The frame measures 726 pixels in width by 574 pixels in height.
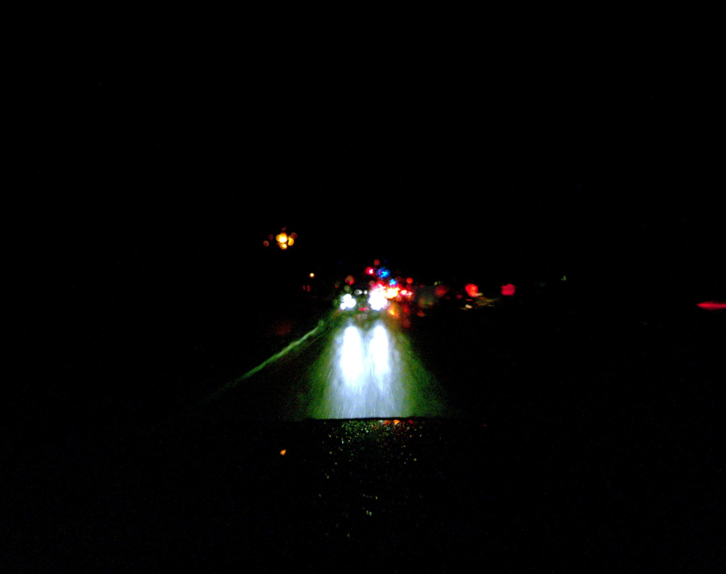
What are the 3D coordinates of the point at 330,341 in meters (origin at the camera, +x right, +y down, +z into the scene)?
(-1.08, 1.66, 8.21)

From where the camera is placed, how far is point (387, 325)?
11185 millimetres

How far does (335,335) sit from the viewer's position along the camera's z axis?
9.22 metres

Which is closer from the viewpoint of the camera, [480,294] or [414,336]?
[414,336]

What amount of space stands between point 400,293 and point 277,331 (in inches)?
726

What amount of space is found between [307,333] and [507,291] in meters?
9.39

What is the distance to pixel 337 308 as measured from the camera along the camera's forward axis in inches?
769

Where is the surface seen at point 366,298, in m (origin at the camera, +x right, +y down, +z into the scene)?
(0.12, 0.49, 14.86)

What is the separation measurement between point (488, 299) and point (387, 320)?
4885 millimetres

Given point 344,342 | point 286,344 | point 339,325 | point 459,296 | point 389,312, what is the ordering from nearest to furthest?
point 286,344 → point 344,342 → point 339,325 → point 459,296 → point 389,312

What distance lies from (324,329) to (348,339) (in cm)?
236

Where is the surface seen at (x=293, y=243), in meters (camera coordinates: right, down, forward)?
(-5.97, -3.88, 21.45)

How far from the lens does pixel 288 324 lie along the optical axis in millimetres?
11799

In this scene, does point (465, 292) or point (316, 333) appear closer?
point (316, 333)

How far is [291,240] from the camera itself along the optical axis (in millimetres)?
21868

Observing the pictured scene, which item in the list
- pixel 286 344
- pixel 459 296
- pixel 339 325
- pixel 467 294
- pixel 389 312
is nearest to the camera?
pixel 286 344

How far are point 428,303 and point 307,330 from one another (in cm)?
1796

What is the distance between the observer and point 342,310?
18768mm

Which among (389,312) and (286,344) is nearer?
(286,344)

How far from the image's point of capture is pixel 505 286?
11.8 meters

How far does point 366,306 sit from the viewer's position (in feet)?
46.3

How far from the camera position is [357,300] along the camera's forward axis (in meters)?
13.5

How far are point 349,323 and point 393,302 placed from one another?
1502cm
